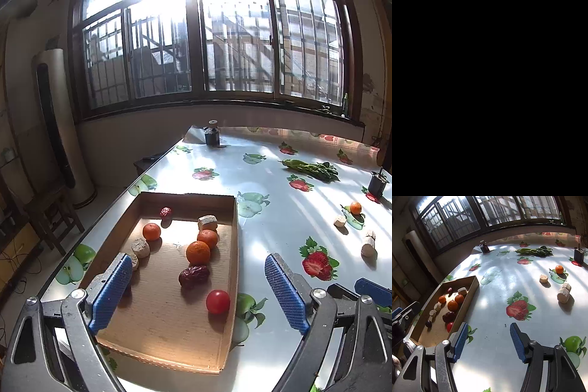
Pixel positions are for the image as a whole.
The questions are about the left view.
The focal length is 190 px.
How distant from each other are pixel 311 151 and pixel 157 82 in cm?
144.1

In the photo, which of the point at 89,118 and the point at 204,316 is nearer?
the point at 204,316

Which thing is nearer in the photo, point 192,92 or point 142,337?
point 142,337

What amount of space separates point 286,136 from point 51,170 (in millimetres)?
1971

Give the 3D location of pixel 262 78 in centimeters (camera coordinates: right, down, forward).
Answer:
(50.2, -91.7, 116.0)

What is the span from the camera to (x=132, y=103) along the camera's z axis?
1509mm

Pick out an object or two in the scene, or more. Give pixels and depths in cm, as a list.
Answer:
- cherry tomato (218, 302): 19.2 cm
- wooden chair (52, 211): 144.3 cm
- cardboard tray (234, 241): 27.5 cm
- brown date (194, 274): 22.8 cm
- small red date (166, 212): 35.1 cm

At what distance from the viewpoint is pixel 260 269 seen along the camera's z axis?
0.832 ft

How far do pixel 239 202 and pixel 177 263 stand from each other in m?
0.20

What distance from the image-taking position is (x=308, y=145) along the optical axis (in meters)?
0.63

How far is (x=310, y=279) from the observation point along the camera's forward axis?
22.1 cm

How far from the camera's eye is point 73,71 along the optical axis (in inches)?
50.63

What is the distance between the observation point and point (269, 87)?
1.18 meters

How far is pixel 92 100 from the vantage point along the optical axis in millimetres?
1649

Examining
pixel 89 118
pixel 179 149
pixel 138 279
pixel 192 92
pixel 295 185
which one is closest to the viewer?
pixel 138 279

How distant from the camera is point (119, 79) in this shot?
1.49 m

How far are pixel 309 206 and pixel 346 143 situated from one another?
19.08 inches

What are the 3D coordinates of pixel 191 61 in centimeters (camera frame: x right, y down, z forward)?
(-4.2, -108.4, 120.9)
